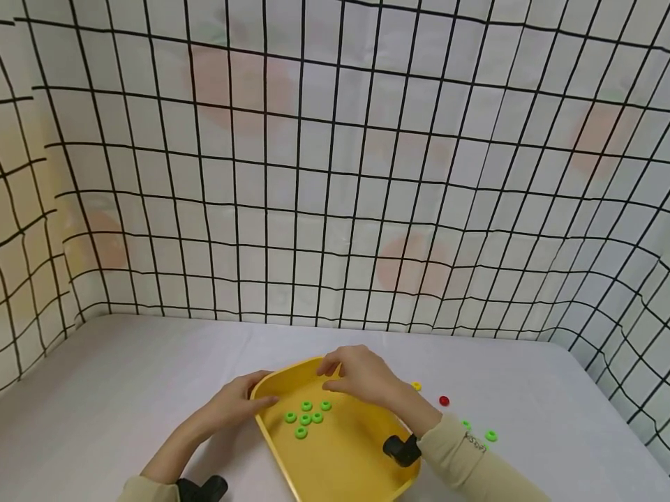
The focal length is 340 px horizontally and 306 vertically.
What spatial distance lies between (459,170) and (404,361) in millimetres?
411

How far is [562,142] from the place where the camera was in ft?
1.716

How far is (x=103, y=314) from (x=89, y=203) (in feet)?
0.824

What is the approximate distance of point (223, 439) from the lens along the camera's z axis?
0.496m

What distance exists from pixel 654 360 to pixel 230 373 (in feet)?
2.402

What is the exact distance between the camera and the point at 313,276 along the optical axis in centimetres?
67.0

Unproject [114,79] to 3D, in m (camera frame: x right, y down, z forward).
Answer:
(-0.317, -0.277, 0.527)

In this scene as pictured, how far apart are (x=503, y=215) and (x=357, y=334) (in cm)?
39.5

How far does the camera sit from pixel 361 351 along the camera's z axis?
461 mm

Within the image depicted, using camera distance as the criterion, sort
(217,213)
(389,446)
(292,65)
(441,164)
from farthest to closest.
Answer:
(217,213), (441,164), (292,65), (389,446)

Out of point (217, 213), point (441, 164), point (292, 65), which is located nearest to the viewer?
point (292, 65)

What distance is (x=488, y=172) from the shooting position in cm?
54.2

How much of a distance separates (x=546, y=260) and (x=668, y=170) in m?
0.263

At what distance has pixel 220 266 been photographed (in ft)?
2.189

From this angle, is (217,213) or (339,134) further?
(217,213)

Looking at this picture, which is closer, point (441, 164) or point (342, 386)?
point (342, 386)

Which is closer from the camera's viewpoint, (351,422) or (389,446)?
(389,446)

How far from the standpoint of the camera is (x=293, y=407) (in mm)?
536

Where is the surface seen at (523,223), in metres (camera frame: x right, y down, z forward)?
(0.351, -0.058, 0.595)

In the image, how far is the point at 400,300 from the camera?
688 millimetres

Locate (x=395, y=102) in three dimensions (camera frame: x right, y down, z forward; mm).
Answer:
(93, -253, 509)

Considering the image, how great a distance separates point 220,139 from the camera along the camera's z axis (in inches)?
21.82

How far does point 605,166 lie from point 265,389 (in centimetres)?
69.8
